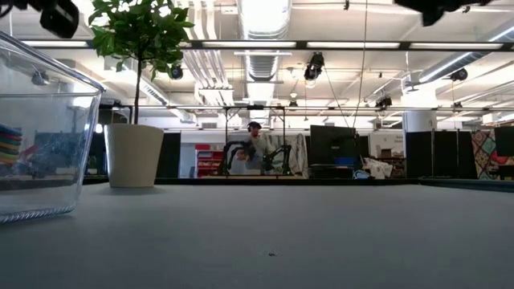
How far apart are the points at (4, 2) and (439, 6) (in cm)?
69.4
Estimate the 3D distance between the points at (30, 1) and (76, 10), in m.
0.081
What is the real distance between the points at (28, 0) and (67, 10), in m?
0.082
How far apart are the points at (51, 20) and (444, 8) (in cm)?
67.3
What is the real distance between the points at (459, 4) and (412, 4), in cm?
7.1
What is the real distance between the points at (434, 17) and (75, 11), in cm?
64.4
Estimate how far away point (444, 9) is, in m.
0.478
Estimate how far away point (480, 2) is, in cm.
43.6
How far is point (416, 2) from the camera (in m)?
0.450
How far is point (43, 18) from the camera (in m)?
0.418
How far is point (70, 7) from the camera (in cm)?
45.6
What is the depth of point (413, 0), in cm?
45.0
